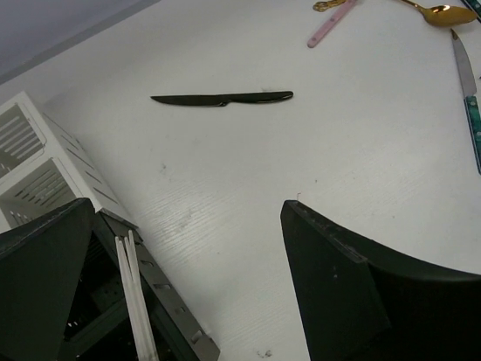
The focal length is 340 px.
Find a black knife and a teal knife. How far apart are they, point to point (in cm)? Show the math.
Black knife: pixel (272, 96), depth ≈ 50.7 cm
Teal knife: pixel (462, 59), depth ≈ 49.4 cm
Offset in the image plane ≈ 28.1 cm
Depth offset = 50.7 − 49.4 = 1.3 cm
Distance = √(offset in the image plane² + depth offset²) = √(28.1² + 1.3²) = 28.1 cm
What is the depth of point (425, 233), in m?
0.424
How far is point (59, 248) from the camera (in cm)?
11.6
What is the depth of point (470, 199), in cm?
43.1
